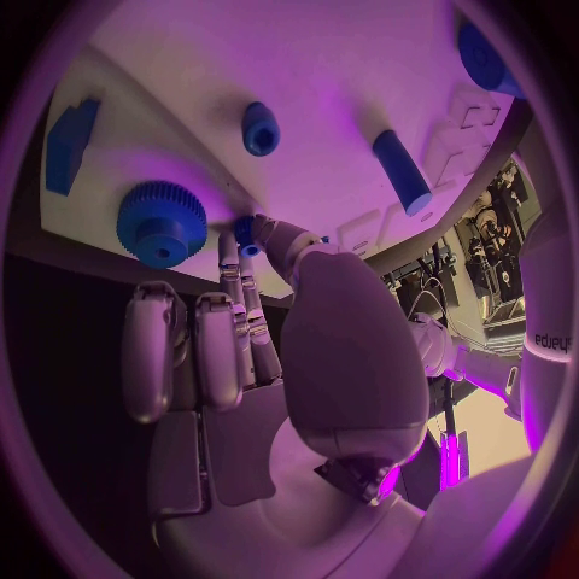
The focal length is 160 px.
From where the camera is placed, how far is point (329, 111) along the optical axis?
0.06 meters

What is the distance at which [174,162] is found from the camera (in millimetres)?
64

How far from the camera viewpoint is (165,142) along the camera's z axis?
0.05 m

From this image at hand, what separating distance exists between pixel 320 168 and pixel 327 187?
2.1 cm

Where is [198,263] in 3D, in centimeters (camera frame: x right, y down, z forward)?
(-9.1, -2.2, 15.6)

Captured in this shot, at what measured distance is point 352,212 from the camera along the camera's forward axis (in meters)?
0.16

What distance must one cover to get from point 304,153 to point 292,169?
0.040 feet

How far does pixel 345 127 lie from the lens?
6.9 cm

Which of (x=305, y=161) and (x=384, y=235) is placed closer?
(x=305, y=161)

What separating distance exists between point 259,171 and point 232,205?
3.2cm

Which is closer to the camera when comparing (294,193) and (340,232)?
(294,193)

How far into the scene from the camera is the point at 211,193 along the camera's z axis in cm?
9.2

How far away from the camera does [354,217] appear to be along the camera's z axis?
6.61 inches

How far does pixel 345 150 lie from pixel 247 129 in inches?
2.69

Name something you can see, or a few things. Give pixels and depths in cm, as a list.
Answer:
- small blue peg [246,228]: 12.1 cm
- blue gear [163,221]: 7.6 cm

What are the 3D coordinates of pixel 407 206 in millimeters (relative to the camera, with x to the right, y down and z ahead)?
(63, -34, 66)

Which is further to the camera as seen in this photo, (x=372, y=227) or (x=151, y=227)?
(x=372, y=227)

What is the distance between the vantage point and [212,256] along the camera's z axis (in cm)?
15.5
